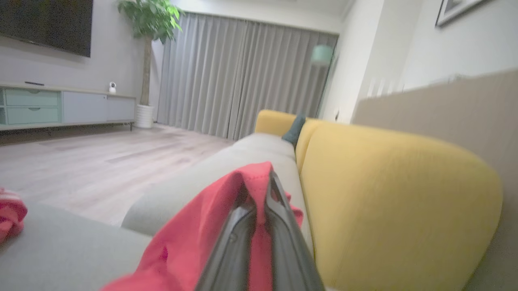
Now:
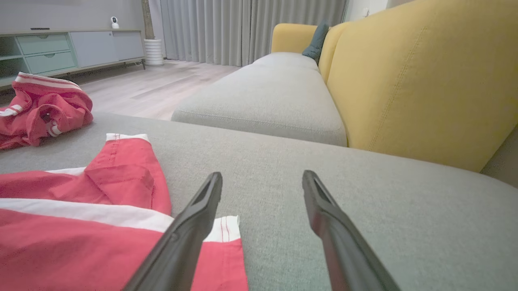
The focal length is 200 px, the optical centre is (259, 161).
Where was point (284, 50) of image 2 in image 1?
[266, 132]
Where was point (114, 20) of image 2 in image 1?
[112, 85]
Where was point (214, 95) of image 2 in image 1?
[181, 191]
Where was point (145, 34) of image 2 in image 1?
[140, 101]
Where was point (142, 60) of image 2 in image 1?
[131, 122]
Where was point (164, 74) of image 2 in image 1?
[149, 138]
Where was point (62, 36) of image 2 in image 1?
[54, 93]
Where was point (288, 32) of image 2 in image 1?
[270, 117]
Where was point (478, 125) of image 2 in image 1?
[440, 267]
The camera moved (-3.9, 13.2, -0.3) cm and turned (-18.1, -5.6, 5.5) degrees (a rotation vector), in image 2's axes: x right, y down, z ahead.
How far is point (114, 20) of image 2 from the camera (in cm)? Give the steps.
In image 1: (112, 85)
Lens distortion: too large to triangulate
Estimated depth ≈ 248.5 cm
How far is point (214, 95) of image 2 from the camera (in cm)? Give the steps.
In image 1: (181, 191)
Lens distortion: small
Without the rotation = (181, 191) rotated by (18.1, 5.6, -5.5) degrees = (203, 134)
Parallax in y = 134 - 95 = 39 px
Pixels from centre = 134 - 161 = -27 px
Depth = (focal length · move down - pixels from centre · move ahead) / parallax = (200 · 13.2 - (-27) · (-0.3)) / 39 = (2640 - 8.1) / 39 = 2631.9 / 39 = 67.5 cm
